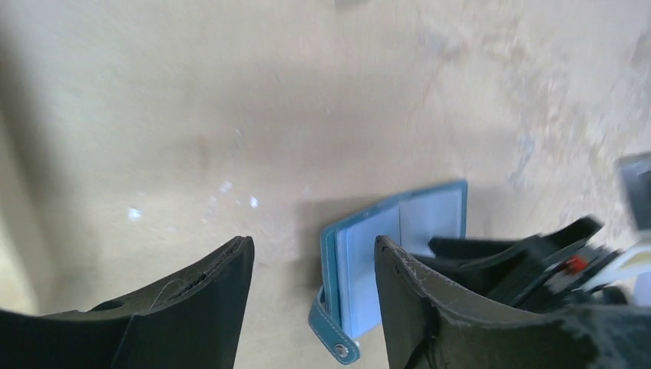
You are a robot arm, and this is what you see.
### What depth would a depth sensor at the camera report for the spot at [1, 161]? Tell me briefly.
Its depth is about 16.2 centimeters.

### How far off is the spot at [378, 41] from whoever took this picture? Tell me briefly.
That's 23.7 centimeters.

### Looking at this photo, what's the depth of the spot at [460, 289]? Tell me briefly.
8.7 centimeters from the camera.

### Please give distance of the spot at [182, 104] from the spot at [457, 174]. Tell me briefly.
Somewhere around 23.2 centimeters.

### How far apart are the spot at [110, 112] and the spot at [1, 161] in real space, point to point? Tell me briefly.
5.4 centimeters or so.

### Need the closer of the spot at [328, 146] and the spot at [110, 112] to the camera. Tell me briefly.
The spot at [110, 112], by the look of it.

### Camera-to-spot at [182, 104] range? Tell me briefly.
The depth is 19.1 centimeters.

